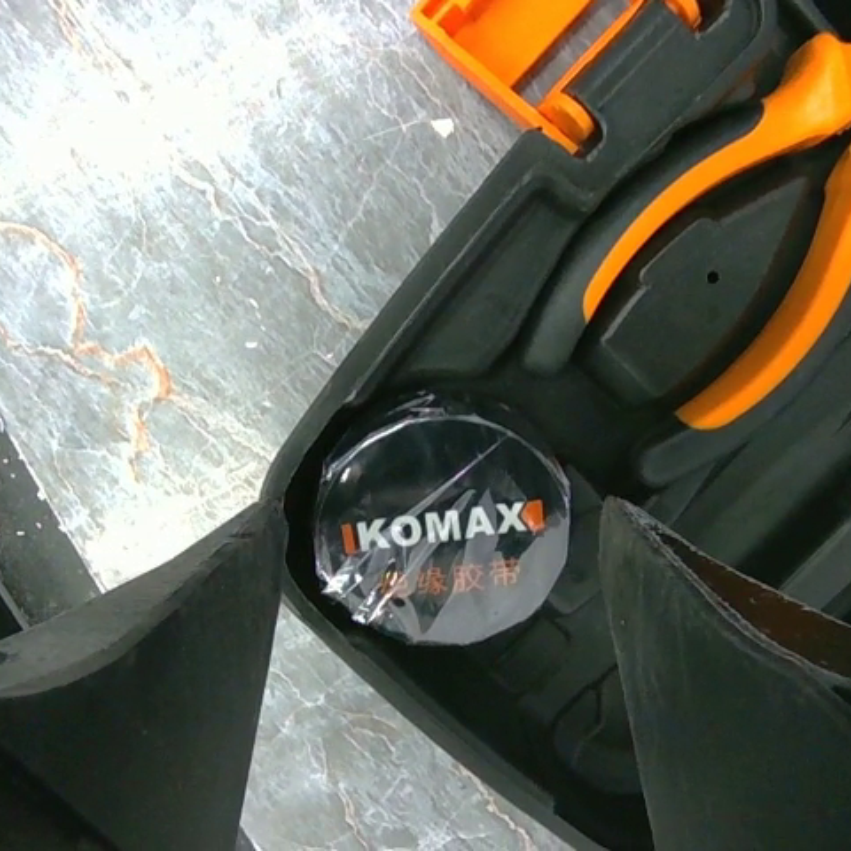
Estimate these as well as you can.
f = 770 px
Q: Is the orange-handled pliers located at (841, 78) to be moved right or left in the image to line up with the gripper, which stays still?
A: left
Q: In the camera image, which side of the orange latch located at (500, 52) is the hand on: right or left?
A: left
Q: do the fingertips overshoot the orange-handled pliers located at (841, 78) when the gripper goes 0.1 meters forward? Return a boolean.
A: true
